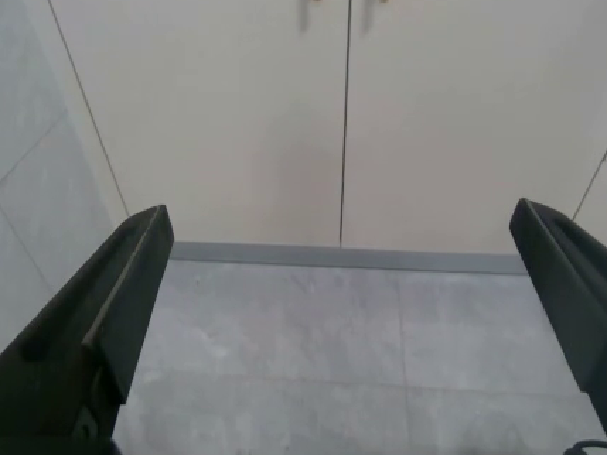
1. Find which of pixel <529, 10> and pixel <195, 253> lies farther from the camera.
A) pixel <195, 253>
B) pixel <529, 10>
A)
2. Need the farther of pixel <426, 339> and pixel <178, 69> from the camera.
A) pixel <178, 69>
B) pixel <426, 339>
B)
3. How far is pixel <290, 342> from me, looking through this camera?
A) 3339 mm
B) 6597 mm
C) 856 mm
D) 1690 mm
C)
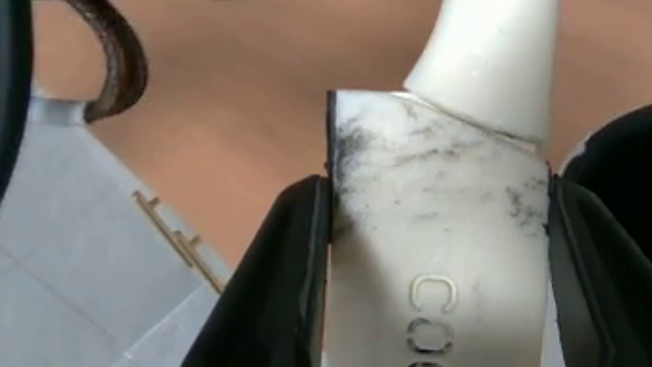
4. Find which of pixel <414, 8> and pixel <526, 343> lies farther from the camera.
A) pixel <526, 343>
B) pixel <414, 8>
B)
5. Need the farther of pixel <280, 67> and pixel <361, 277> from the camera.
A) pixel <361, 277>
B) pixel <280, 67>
B)
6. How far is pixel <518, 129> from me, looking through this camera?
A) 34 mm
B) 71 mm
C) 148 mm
C)
